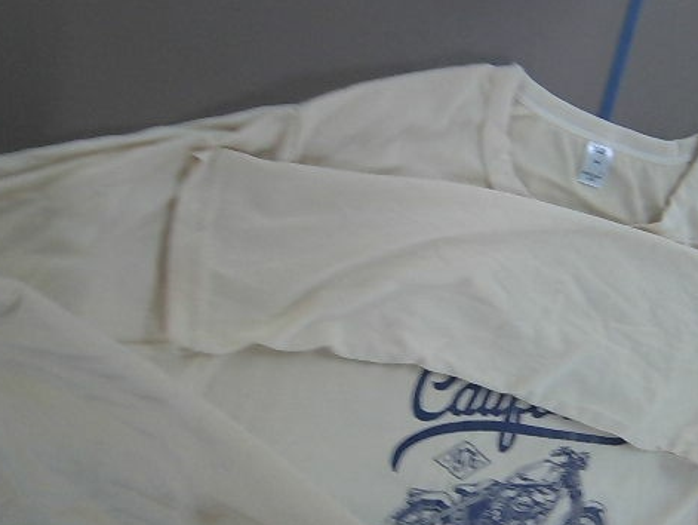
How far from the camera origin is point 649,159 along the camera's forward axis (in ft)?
1.443

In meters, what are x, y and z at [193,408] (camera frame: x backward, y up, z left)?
(-0.217, -0.046, 0.049)

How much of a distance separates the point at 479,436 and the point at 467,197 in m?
0.143

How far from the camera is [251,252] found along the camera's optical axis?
1.121 feet

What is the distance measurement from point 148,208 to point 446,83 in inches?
6.64

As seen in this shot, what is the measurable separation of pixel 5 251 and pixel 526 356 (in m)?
0.283

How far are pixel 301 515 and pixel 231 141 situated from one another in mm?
190

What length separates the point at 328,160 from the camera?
35.8 centimetres

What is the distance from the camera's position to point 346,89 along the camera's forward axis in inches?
13.83

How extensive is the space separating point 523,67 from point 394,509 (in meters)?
0.267

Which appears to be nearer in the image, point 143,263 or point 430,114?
point 143,263

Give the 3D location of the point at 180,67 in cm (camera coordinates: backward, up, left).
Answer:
(-33.3, 9.2, 7.9)

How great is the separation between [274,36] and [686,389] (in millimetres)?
357

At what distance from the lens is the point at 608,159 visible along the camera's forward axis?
0.427 metres

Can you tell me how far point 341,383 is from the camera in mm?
369

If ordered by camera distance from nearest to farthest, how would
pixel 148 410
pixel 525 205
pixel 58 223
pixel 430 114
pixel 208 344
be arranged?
pixel 148 410 → pixel 58 223 → pixel 208 344 → pixel 430 114 → pixel 525 205

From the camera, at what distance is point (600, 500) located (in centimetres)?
44.8

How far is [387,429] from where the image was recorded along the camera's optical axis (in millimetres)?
384

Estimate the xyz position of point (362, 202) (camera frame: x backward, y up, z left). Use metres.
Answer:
(-0.361, 0.031, -0.007)

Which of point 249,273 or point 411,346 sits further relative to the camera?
point 411,346

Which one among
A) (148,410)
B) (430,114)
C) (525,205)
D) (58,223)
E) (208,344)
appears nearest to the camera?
(148,410)

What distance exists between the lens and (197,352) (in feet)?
1.107

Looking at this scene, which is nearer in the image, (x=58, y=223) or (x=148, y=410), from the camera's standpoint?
(x=148, y=410)
